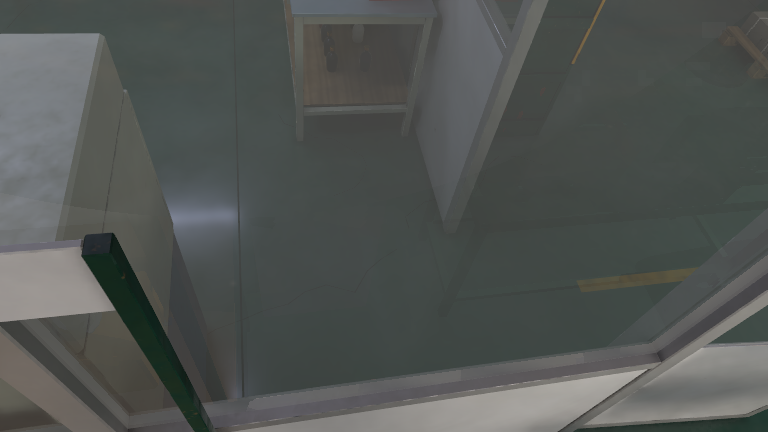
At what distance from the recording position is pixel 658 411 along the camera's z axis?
85.39 inches

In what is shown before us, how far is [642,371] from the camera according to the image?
1324 millimetres

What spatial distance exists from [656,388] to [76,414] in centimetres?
182.4

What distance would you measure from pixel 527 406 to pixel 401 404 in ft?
1.44

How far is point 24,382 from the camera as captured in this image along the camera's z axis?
72.5 cm

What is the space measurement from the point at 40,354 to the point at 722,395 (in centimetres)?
229.3

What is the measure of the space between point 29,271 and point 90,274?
0.05 metres

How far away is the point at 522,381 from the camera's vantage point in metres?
1.19

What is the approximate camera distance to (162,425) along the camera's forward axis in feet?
3.44

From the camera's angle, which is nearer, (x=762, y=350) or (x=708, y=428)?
(x=762, y=350)

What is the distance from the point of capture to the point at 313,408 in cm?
110.4

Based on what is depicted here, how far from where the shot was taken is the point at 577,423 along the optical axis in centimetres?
169.1

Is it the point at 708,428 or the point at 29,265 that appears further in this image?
the point at 708,428

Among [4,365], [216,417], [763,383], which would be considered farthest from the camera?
[763,383]

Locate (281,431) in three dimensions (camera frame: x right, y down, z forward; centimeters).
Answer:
(-23.0, 48.3, 117.9)

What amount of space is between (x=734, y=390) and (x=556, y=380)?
1.25 m

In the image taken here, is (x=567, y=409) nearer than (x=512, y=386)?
No

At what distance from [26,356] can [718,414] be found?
262.9cm

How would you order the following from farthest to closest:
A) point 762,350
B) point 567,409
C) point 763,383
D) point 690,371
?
point 763,383 → point 690,371 → point 762,350 → point 567,409

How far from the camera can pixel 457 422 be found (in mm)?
1414

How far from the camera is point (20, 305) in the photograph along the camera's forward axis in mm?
506

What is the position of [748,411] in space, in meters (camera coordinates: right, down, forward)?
(1.609, 0.863, 2.322)

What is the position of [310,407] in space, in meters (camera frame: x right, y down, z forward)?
(-0.154, 0.402, 1.105)
